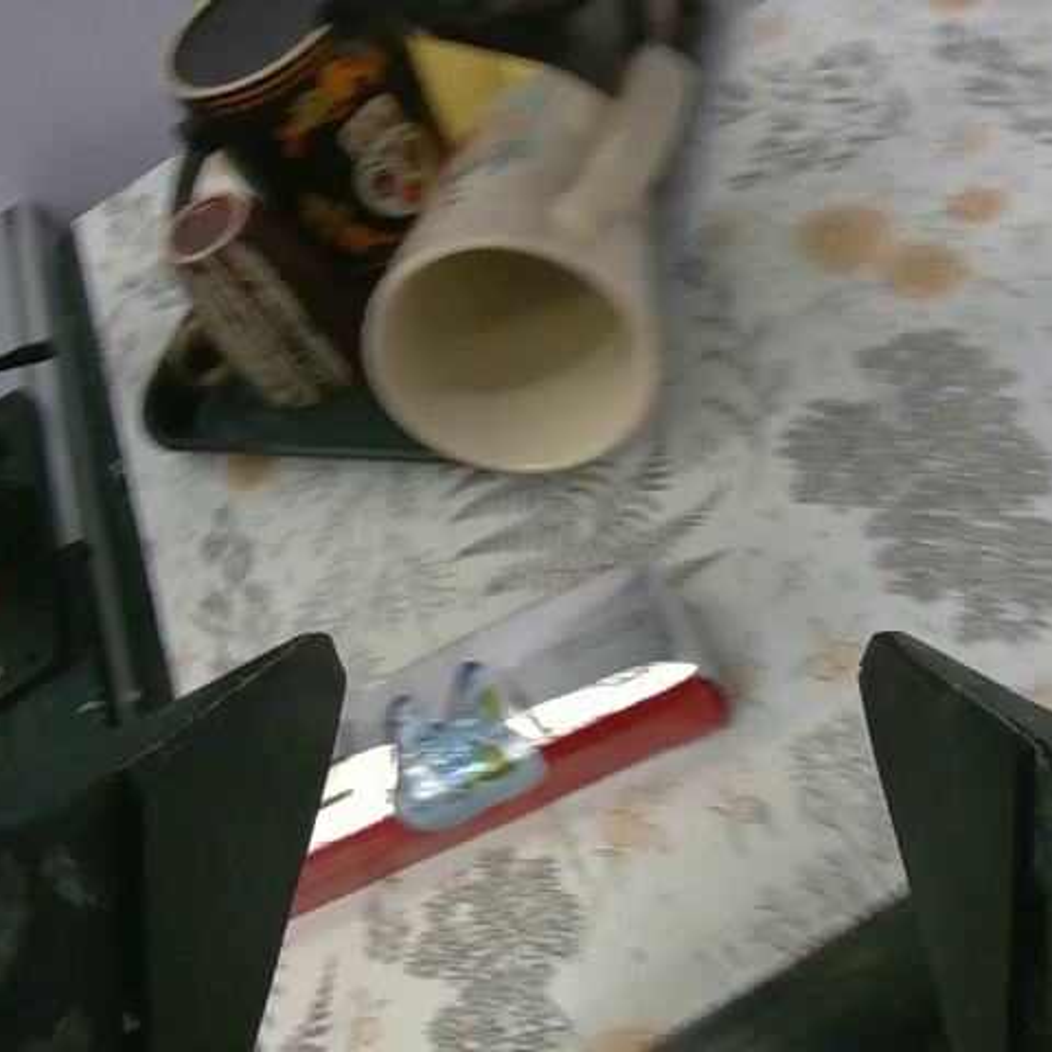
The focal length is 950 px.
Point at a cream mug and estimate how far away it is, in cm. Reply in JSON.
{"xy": [509, 316], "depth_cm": 34.8}
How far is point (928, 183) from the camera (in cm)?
39.7
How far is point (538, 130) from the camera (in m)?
0.312
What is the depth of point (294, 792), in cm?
12.7
